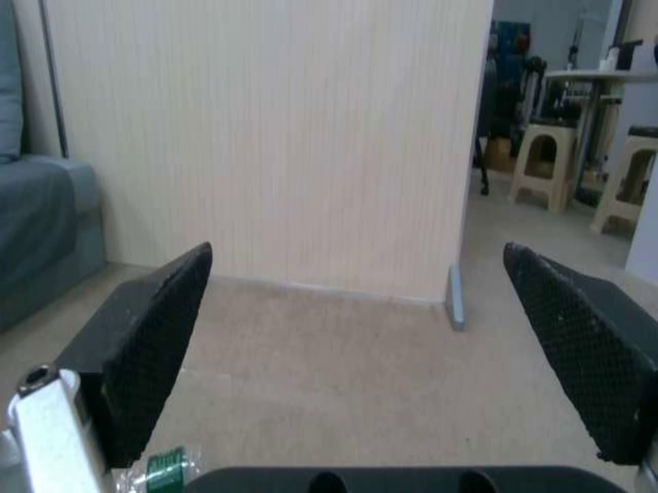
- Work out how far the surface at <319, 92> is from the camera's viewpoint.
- 102.1 centimetres.
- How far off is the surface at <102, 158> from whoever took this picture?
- 116.8 centimetres.
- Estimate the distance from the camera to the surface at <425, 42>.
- 94.4 centimetres.
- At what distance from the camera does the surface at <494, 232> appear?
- 202.3 centimetres.
